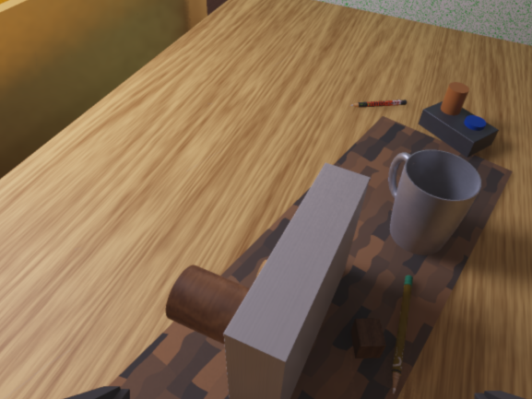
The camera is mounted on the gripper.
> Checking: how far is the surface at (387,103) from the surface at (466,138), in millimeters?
about 150 millimeters
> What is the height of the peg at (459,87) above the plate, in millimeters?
about 40 millimeters
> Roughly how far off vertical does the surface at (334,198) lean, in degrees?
about 90°
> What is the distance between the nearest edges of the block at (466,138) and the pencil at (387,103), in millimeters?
about 49 millimeters
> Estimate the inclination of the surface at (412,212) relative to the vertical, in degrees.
about 3°
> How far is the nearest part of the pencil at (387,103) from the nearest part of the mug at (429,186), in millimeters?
about 212 millimeters
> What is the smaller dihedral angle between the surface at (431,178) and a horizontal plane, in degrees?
about 87°
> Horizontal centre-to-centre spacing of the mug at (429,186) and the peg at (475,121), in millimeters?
about 231 millimeters
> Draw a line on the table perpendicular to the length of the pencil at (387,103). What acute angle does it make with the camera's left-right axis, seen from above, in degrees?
about 79°
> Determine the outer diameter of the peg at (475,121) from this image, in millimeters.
about 30 millimeters
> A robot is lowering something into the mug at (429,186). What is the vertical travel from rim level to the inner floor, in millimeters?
about 94 millimeters
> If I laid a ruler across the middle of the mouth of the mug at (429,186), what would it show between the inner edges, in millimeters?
about 78 millimeters
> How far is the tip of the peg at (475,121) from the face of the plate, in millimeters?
about 7 millimeters
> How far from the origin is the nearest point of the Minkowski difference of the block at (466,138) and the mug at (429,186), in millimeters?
about 148 millimeters
